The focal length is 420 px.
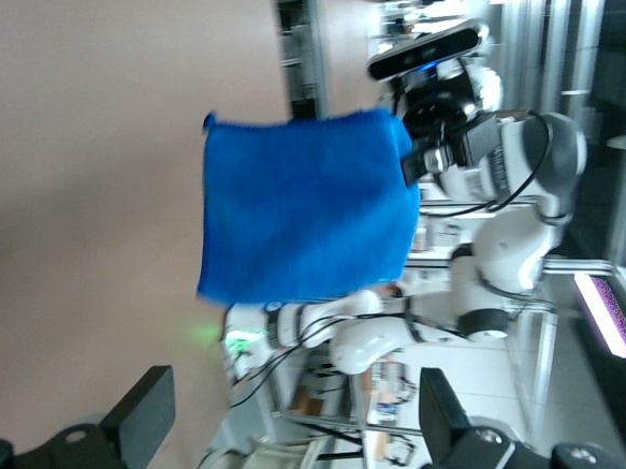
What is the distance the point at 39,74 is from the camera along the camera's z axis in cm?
59.5

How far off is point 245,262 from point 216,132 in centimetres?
11.3

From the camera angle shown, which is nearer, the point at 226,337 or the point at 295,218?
the point at 295,218

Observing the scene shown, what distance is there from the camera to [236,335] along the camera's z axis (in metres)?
1.098

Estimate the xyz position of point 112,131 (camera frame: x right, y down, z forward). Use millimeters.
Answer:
(-347, -178, 724)

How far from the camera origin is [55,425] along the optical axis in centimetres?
61.7

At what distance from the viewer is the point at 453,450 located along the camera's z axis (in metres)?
0.101

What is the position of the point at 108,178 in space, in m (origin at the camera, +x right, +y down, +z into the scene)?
(-0.350, -0.096, 0.719)

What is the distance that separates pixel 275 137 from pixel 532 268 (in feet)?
1.809

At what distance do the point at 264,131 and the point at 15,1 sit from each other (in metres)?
0.470

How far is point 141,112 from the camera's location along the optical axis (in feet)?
2.605

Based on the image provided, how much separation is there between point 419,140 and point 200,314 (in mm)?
760

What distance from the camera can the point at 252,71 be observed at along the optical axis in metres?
1.258

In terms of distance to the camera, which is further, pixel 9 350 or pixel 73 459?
pixel 9 350

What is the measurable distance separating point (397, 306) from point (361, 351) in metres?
0.144

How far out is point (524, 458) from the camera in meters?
0.101

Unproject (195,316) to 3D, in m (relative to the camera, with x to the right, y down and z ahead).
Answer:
(-0.270, 0.189, 0.968)

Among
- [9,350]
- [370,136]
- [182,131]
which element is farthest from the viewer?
[182,131]

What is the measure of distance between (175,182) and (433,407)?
0.851 m

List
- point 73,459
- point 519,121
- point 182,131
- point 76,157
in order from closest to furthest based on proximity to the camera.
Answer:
point 73,459
point 519,121
point 76,157
point 182,131

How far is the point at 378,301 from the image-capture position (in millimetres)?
1088

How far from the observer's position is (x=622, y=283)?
147.6 cm
